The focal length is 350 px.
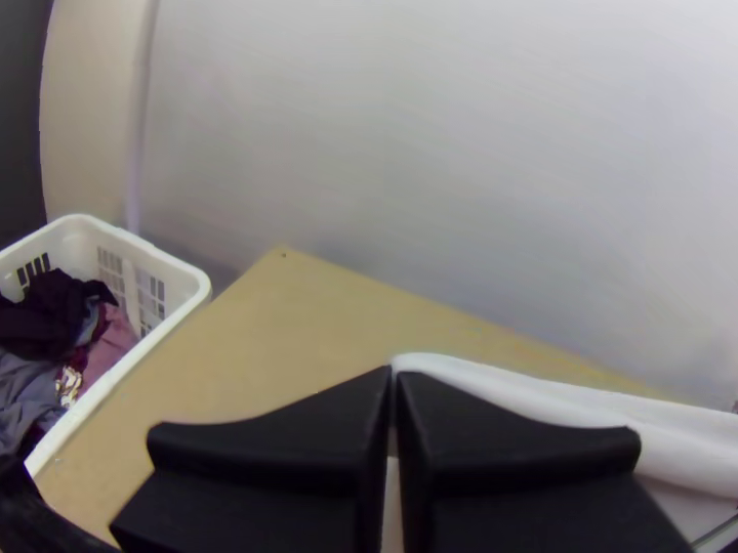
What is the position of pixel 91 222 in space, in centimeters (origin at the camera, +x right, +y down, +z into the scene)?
(-50.8, -10.0, 49.4)

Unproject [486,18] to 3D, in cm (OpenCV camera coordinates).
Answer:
(15.6, -36.1, 37.6)

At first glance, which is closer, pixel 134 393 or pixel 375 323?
pixel 134 393

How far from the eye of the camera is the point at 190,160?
60.0cm

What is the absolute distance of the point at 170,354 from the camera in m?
0.326

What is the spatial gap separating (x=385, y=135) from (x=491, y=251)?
9.78 inches

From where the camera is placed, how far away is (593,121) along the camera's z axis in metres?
0.405

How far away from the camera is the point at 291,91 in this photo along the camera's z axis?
49.8 cm

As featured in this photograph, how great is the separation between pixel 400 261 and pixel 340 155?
204mm

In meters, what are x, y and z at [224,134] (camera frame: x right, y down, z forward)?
(-0.259, -0.252, 0.559)

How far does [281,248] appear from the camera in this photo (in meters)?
0.552

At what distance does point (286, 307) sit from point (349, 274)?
0.422 ft

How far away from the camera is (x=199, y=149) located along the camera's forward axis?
58.4 centimetres

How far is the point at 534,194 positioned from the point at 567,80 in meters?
0.186

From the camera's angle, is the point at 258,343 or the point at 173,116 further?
the point at 173,116

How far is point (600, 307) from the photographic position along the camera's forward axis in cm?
52.8

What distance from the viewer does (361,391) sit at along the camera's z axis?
7.6 centimetres

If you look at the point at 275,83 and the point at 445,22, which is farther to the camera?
the point at 275,83

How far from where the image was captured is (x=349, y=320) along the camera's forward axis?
17.73 inches

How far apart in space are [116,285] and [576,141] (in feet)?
2.623

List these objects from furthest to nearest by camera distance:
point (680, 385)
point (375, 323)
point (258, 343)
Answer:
point (680, 385)
point (375, 323)
point (258, 343)

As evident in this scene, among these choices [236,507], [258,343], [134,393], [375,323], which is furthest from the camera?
[375,323]

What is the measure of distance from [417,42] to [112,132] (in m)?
0.659
